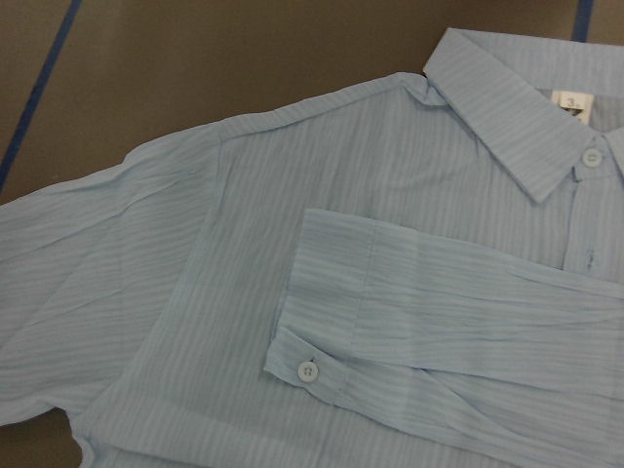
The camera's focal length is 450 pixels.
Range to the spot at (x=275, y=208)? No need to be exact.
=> The spot at (x=275, y=208) is at a depth of 31 centimetres.
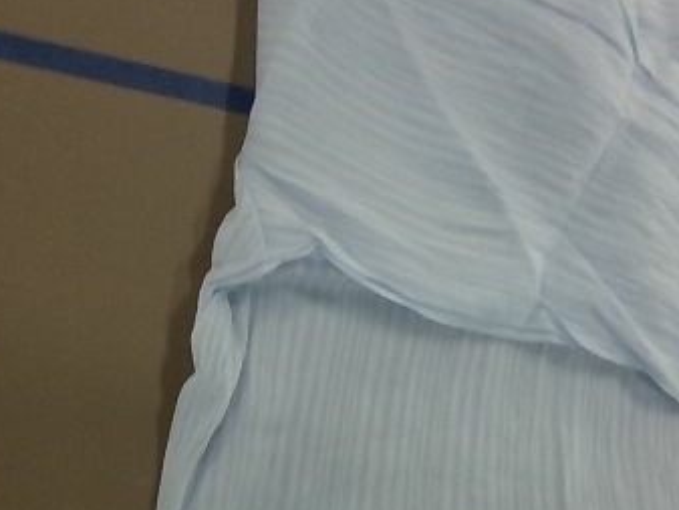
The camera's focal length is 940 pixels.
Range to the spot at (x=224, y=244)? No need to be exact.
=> The spot at (x=224, y=244) is at a depth of 34 centimetres.
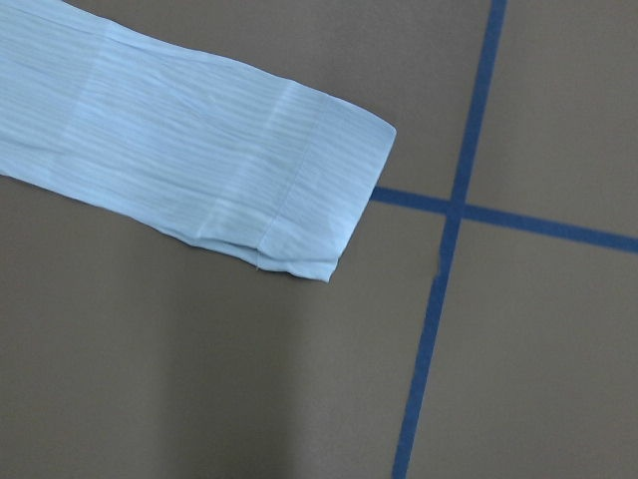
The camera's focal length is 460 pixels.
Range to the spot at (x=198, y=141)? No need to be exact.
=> The spot at (x=198, y=141) is at a depth of 28 centimetres.
